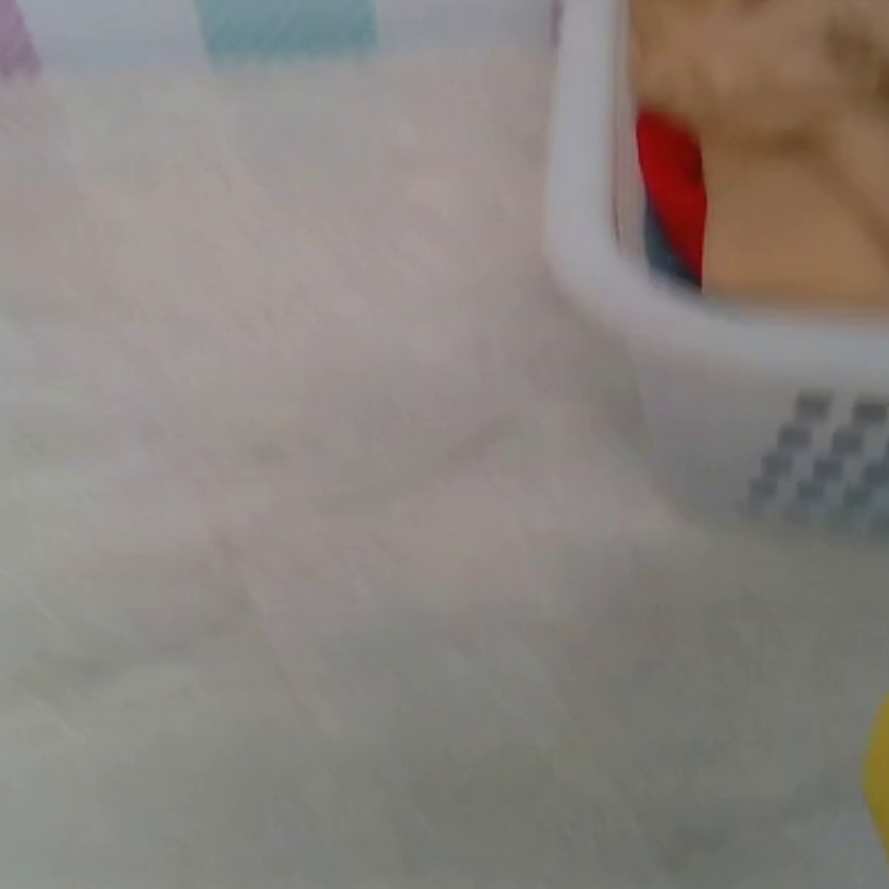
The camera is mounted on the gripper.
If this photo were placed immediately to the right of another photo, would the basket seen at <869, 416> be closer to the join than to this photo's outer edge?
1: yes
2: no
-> 2
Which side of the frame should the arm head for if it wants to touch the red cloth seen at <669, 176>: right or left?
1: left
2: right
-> 2
